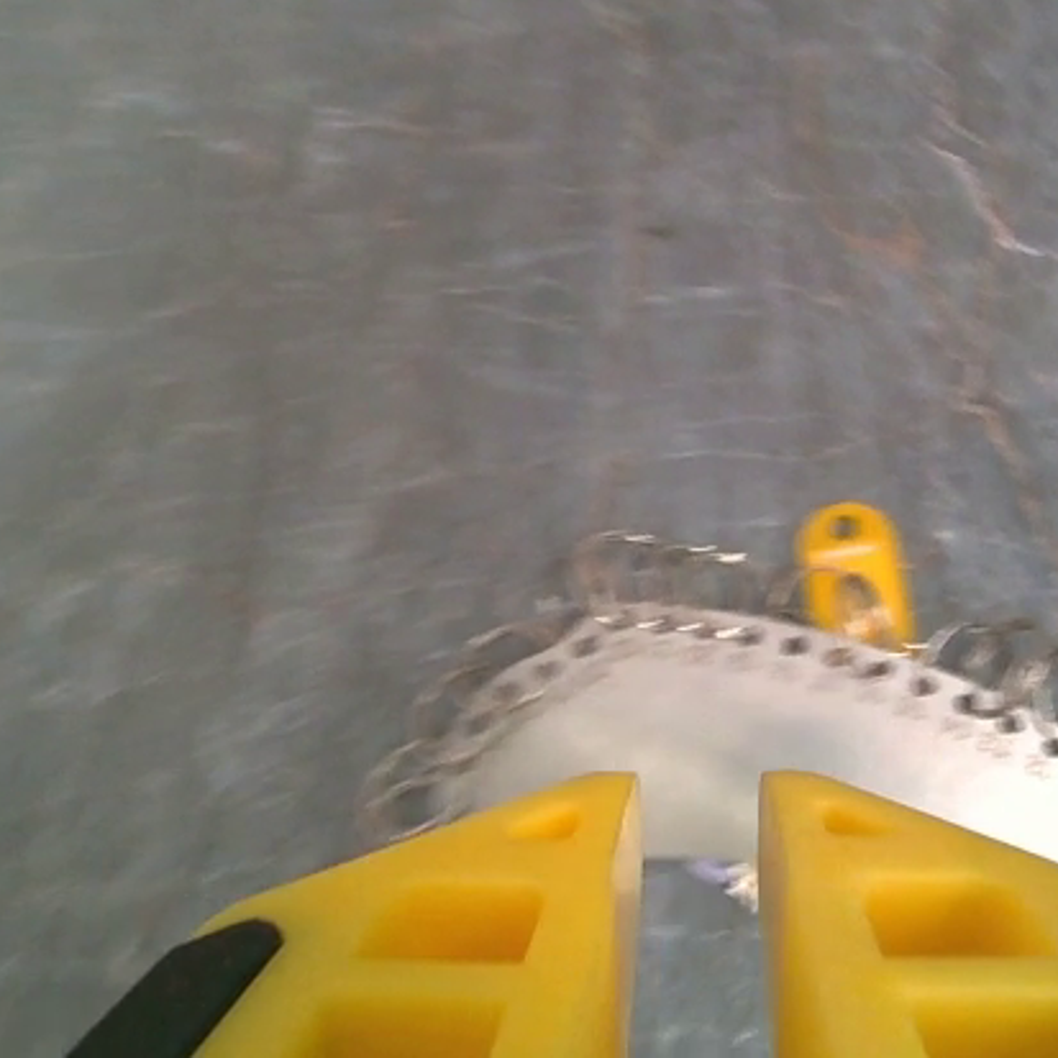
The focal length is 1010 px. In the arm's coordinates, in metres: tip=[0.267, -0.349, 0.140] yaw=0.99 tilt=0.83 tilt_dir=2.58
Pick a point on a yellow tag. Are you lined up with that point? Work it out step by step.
Yellow tag: at (846, 546)
Where the gripper would land if lowered vertically: (721, 832)
Error right in the image ≈ 0.030 m
Error up in the image ≈ 0.062 m
Image right, in the arm's axes = (cos(yaw), sin(yaw)) = (cos(0.99), sin(0.99)) = (0.549, 0.836)
Image up, in the arm's axes = (-sin(yaw), cos(yaw)) = (-0.836, 0.549)
Move = error right · image right + error up · image up = 0.030 · (0.549, 0.836) + 0.062 · (-0.836, 0.549) = (-0.035, 0.059) m
Goal = tip + move = (0.267, -0.349) + (-0.035, 0.059) = (0.232, -0.290) m
Distance to move = √((-0.035)² + 0.059²) = 0.069 m
Lined up (within 0.02 m)? 0.069 ≥ 0.02, so no
